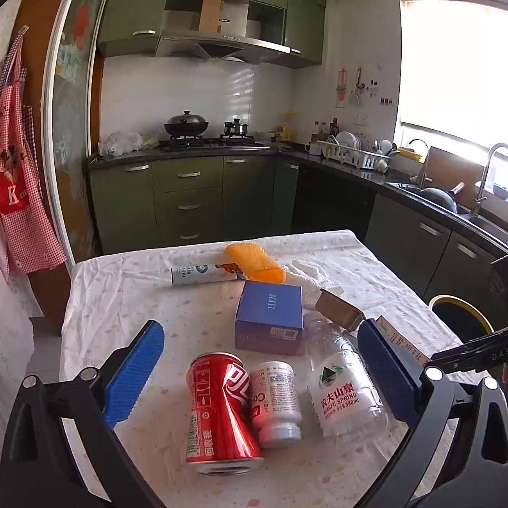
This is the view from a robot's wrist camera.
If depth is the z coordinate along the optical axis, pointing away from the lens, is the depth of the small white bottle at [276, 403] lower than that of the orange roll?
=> Yes
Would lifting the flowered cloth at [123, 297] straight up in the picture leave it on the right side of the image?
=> No
